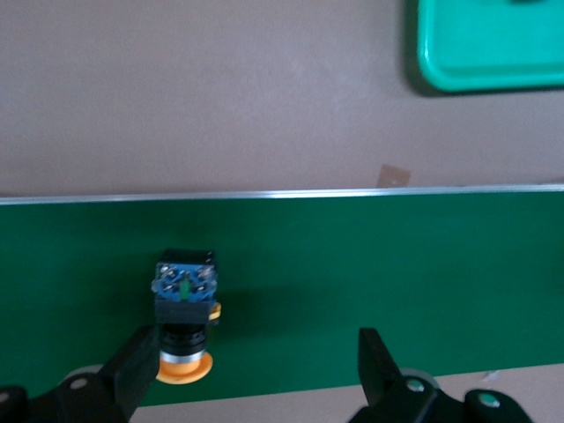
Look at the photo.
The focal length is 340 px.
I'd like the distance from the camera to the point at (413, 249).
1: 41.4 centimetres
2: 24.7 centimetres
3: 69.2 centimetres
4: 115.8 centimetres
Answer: 2
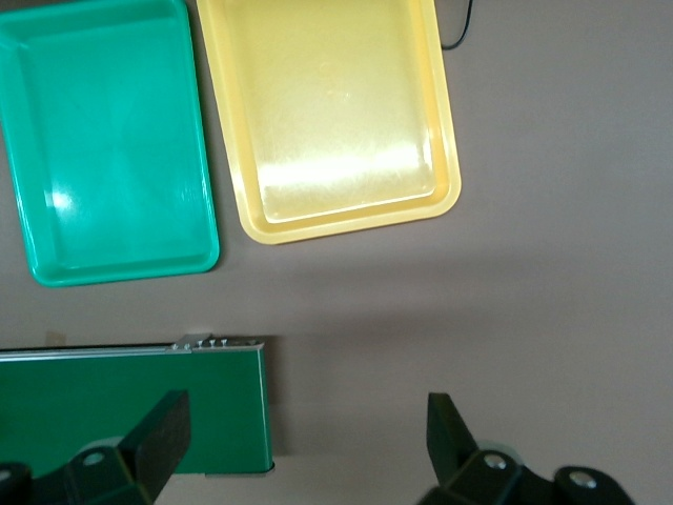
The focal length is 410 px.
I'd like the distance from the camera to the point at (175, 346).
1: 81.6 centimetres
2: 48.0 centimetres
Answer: 2
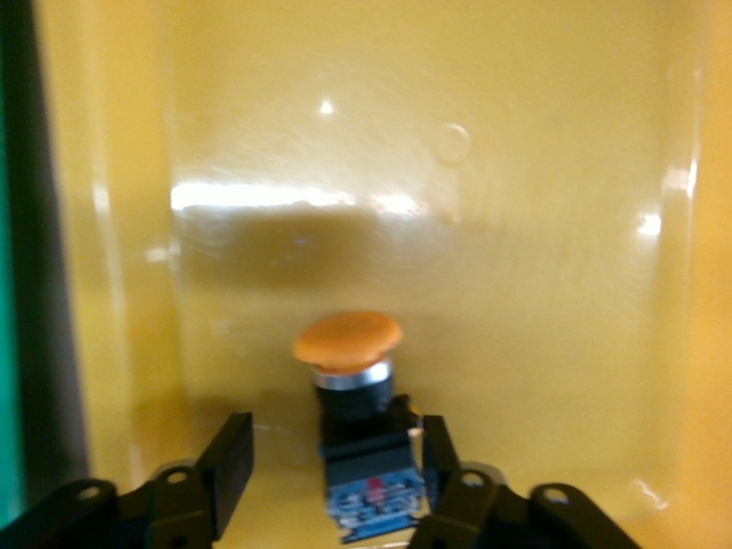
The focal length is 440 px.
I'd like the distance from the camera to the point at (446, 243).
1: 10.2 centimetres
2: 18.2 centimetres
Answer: 2
